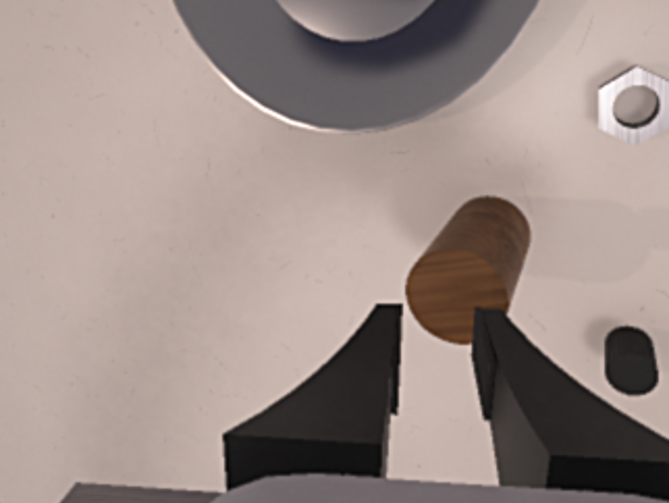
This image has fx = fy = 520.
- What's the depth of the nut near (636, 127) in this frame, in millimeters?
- 186 millimeters
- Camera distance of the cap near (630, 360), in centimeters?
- 20.9 centimeters
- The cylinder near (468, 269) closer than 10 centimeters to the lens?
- no
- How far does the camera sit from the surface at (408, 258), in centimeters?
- 26.7 centimeters
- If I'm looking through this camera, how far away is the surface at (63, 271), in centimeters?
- 40.0 centimeters
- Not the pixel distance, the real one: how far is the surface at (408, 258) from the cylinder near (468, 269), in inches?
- 3.4 inches
